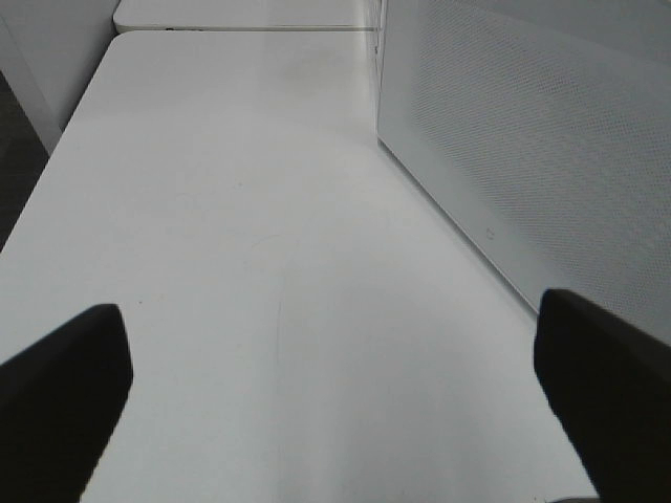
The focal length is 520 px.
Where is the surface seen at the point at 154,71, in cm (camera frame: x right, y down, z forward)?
(-22.5, -19.7, 65.5)

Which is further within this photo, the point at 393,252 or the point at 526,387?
the point at 393,252

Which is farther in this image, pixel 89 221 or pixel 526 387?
pixel 89 221

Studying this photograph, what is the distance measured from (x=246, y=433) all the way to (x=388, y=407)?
9.9 cm

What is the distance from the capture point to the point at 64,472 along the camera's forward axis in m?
0.095

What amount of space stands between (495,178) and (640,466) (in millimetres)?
329

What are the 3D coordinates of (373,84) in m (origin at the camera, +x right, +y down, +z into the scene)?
(0.049, -0.176, 0.631)

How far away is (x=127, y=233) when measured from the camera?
18.74 inches

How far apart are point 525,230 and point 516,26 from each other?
0.474ft

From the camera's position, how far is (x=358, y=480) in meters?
0.333

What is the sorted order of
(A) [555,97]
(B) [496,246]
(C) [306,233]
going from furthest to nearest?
(C) [306,233] > (B) [496,246] > (A) [555,97]

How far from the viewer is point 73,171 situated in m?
0.533

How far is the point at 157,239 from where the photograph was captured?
47.0cm

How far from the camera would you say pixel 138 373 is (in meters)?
0.384

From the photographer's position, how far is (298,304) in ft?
1.386

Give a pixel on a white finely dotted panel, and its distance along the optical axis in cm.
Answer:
(525, 136), 35.2 cm

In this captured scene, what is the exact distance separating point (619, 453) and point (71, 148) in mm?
583

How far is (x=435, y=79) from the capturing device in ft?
1.388
